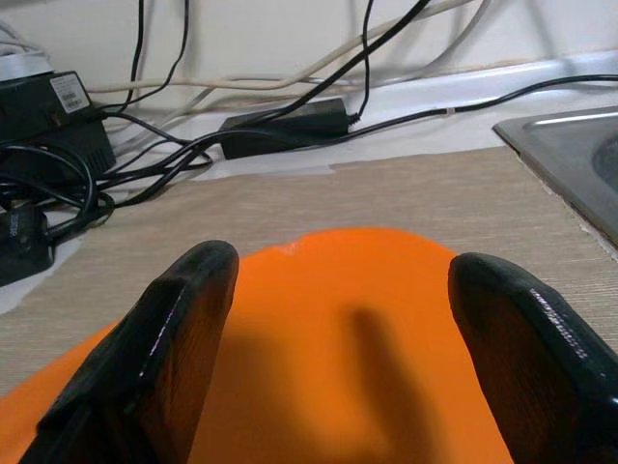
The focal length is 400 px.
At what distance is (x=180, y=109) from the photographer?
462mm

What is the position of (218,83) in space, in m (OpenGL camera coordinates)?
(-0.102, 0.163, -0.428)

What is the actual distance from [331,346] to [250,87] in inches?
13.64

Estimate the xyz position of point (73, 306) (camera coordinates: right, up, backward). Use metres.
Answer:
(-0.145, -0.046, -0.236)

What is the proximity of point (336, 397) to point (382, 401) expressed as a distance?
1.6 centimetres

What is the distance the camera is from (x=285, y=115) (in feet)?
1.331

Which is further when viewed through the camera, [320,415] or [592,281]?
[592,281]

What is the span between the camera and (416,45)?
41.3 cm

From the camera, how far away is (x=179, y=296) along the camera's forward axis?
0.070 meters

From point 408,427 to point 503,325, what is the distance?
0.215ft

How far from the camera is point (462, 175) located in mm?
295

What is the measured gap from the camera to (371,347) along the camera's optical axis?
153 millimetres

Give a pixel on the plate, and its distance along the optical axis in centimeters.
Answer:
(338, 337), 16.0 centimeters

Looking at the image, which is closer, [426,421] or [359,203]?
[426,421]

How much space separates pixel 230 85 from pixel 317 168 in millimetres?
159

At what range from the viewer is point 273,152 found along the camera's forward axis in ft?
1.345

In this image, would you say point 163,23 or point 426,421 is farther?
point 163,23

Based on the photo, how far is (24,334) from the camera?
221 millimetres
